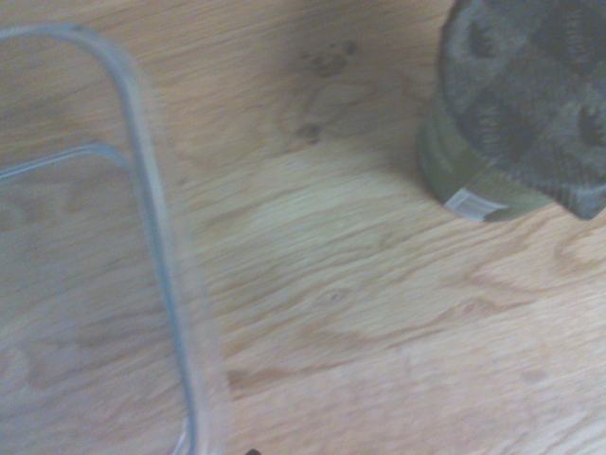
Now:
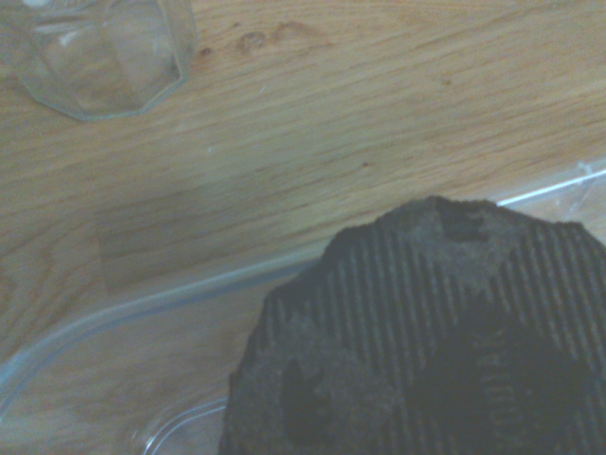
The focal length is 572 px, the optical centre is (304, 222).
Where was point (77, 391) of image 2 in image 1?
out of view
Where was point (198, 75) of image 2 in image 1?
out of view
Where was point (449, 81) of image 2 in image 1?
out of view
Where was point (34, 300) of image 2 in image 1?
out of view
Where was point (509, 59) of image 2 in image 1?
out of view
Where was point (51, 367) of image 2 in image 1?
out of view
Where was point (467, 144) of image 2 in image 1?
out of view
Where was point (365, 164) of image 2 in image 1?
out of view
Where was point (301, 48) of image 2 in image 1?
out of view
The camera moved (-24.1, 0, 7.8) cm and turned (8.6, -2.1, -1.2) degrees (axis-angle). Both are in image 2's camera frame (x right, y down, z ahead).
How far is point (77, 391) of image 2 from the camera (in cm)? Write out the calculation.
In image 1: out of view, so can't triangulate
Estimated depth ≈ 18.2 cm
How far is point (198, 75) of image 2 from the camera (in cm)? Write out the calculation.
In image 1: out of view, so can't triangulate
Estimated depth ≈ 23.0 cm
